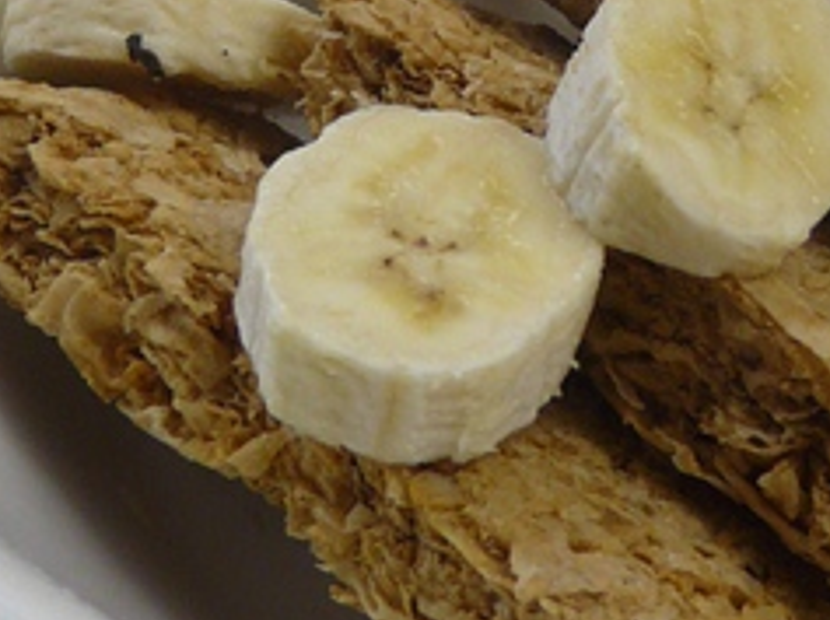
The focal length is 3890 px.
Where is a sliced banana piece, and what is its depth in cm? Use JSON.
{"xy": [415, 285], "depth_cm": 33.0}
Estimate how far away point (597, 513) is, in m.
0.33
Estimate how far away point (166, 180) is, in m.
0.35
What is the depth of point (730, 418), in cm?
34.0
